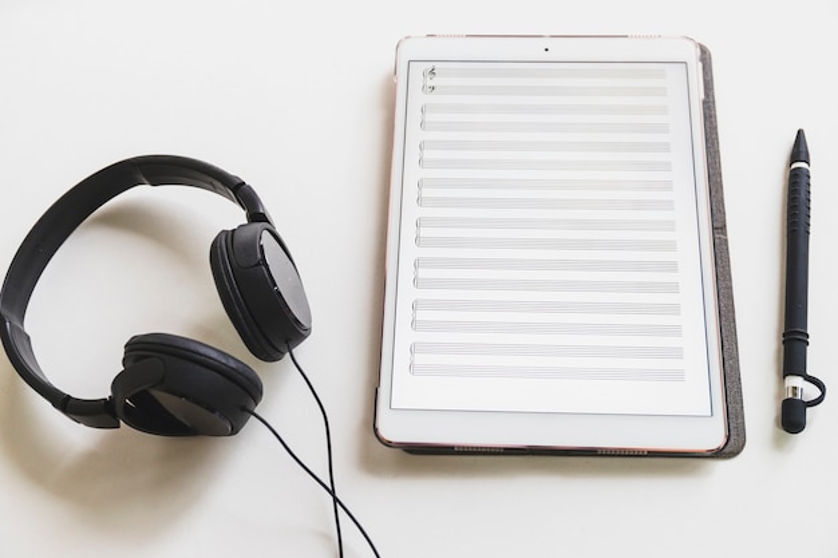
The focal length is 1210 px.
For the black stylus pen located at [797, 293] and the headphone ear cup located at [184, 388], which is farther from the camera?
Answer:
the black stylus pen
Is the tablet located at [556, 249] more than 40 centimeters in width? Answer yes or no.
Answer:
no
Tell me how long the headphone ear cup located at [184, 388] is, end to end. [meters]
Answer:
0.069 meters
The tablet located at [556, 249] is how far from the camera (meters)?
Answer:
0.656 meters
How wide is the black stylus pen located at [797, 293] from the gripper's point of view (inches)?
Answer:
0.5 inches
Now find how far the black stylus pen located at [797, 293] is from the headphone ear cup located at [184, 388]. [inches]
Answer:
12.8 inches
